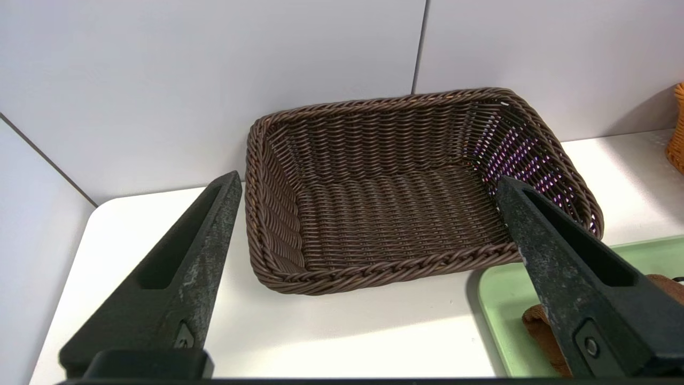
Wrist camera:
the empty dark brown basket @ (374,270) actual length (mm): 298
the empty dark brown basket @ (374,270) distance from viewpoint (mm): 262
